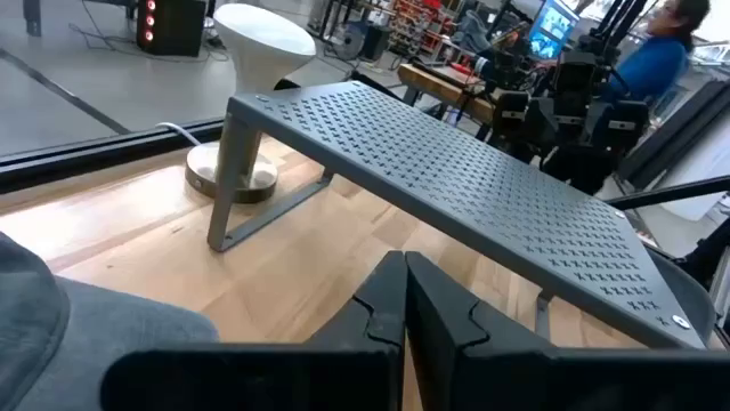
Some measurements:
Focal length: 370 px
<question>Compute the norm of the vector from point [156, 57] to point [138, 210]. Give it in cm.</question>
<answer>about 333.8 cm</answer>
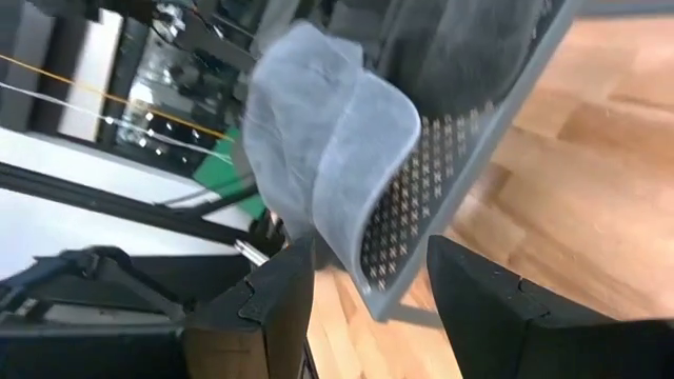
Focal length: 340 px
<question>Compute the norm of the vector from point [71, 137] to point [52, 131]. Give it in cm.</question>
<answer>about 15.8 cm</answer>
